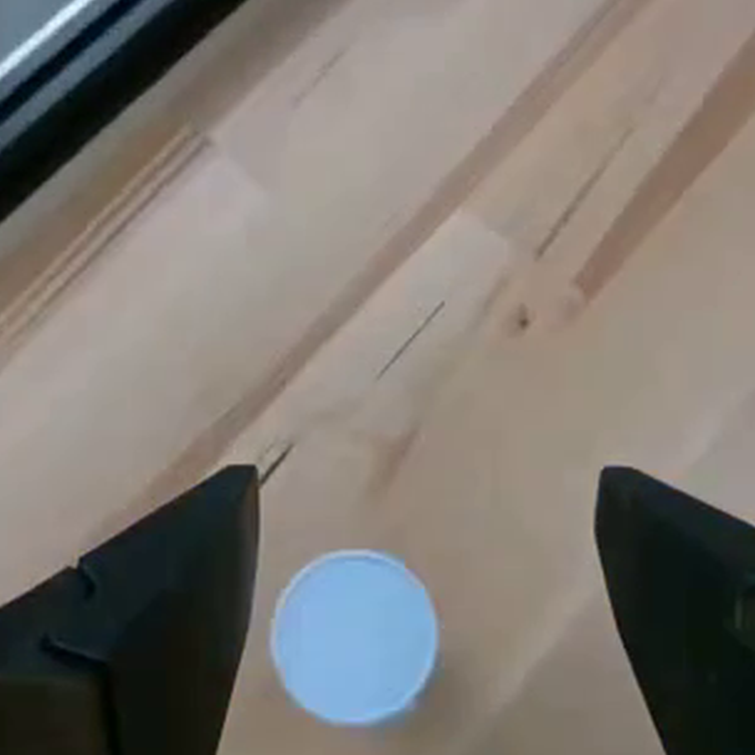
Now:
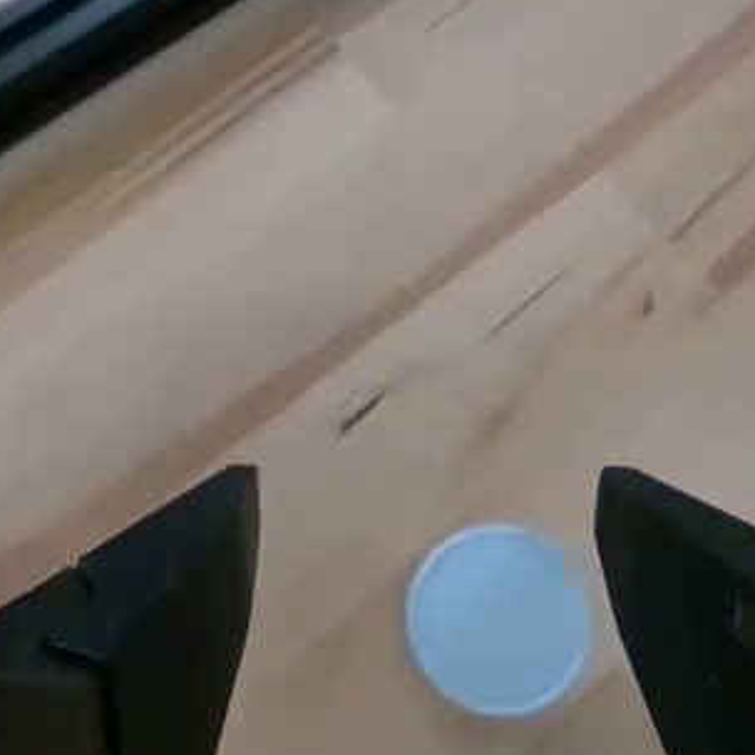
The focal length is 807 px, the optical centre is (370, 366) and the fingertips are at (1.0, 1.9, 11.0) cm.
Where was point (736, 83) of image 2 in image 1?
[573, 103]
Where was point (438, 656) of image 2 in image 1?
[299, 678]
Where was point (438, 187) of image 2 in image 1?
[314, 250]
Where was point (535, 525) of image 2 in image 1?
[422, 551]
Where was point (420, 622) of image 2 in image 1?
[283, 651]
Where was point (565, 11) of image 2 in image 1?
[406, 71]
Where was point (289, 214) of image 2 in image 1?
[184, 299]
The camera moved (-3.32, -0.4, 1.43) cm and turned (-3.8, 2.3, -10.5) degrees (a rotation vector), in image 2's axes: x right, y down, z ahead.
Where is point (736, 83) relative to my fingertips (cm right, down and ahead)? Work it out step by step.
In image 1: (573, 103)
Lens distortion: small
With the camera's turn undone = (573, 103) rotated by (3.8, -2.3, 10.5) degrees = (593, 85)
Parallax in x = 593 - 736 = -143 px
Pixels from centre = 593 - 370 = 223 px
Depth = (focal length * move right - pixels from centre * move ahead) / parallax = (807 * (-3.32) - 223 * 1.43) / (-143) = (-2679.24 - 318.89) / (-143) = -2998.13 / (-143) = 21.0 cm
Right of the camera = (x - centre x) * depth / focal length = (736 - 370) * 21.0 / 807 = 9.5 cm
Down from the camera = (y - centre y) * depth / focal length = (83 - 366) * 21.0 / 807 = -7.4 cm
From the fingertips = (right, down, depth) - fingertips = (9.5, -7.4, 21.0) - (1.0, 1.9, 11.0) = (8.5, -9.3, 10.0) cm
Between the fingers? no
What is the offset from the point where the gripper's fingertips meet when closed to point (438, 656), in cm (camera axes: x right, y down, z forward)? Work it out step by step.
In image 1: (299, 678)
Lens distortion: small
With the camera's turn undone = (299, 678) rotated by (3.8, -2.3, 10.5) degrees = (218, 599)
Parallax in x = 218 - 438 = -220 px
Pixels from centre = 218 - 370 = -152 px
Depth = (focal length * move right - pixels from centre * move ahead) / parallax = (807 * (-3.32) - (-152) * 1.43) / (-220) = (-2679.24 - (-217.36)) / (-220) = -2461.88 / (-220) = 11.2 cm
Right of the camera = (x - centre x) * depth / focal length = (438 - 370) * 11.2 / 807 = 0.9 cm
Down from the camera = (y - centre y) * depth / focal length = (656 - 366) * 11.2 / 807 = 4.0 cm
From the fingertips = (right, down, depth) - fingertips = (0.9, 4.0, 11.2) - (1.0, 1.9, 11.0) = (-0.1, 2.1, 0.2) cm
Between the fingers? no
